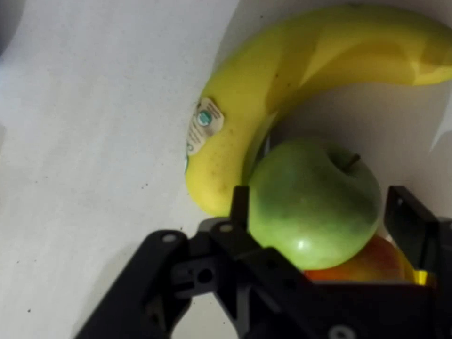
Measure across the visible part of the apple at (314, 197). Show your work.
Actual size ≈ 6.3 cm
Opposite edges: (312, 269), (316, 139)
Size in pixels = √((316 - 312)² + (269 - 139)²) = 130 px
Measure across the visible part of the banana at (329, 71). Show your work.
Actual size ≈ 14.0 cm
Opposite edges: (187, 157), (422, 15)
Size in pixels = √((422 - 187)² + (157 - 15)²) = 275 px
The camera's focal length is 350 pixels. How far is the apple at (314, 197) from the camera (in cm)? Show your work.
Distance from the camera = focal length × actual size / size in pixels = 350 × 6.3 / 130 = 17.0 cm
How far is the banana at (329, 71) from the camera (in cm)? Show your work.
Distance from the camera = focal length × actual size / size in pixels = 350 × 14.0 / 275 = 17.8 cm
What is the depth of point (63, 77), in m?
0.19
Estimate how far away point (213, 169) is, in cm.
17.9
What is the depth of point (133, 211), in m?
0.21
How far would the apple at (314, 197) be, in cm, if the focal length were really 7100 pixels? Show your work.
Distance from the camera = focal length × actual size / size in pixels = 7100 × 6.3 / 130 = 344.1 cm
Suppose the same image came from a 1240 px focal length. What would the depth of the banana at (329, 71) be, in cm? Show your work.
Distance from the camera = focal length × actual size / size in pixels = 1240 × 14.0 / 275 = 63.1 cm
